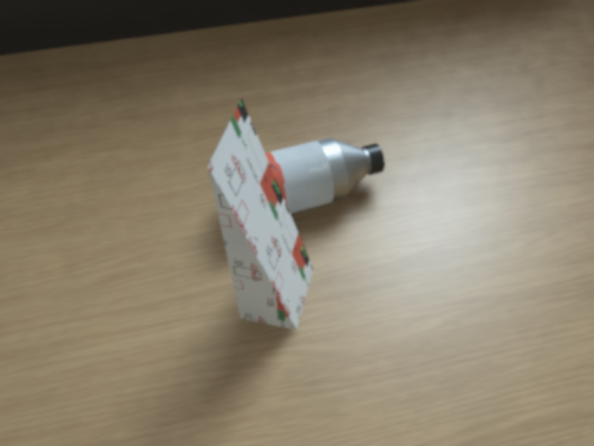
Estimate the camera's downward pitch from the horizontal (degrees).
Around 51°
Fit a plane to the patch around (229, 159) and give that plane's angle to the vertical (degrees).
Around 15°
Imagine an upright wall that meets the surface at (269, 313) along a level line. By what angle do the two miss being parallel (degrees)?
Around 0°
